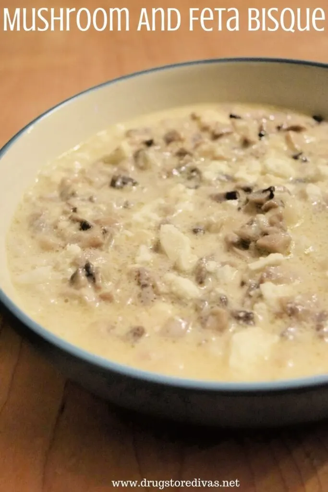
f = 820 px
Q: The white cheese chunk at column 250, row 348: how wide? Tell me briefly.
A: Roughly 2.0 centimetres.
Q: From where this photo was taken, how far away is the white cheese chunk at column 250, row 348? Tell me briefly.
A: Maybe 32.6 centimetres.
Q: What is the length of the chopped mushroom piece at column 274, row 242 at its widest or tallest, whichever is longer? Tell me briefly.
A: Maybe 1.6 centimetres.
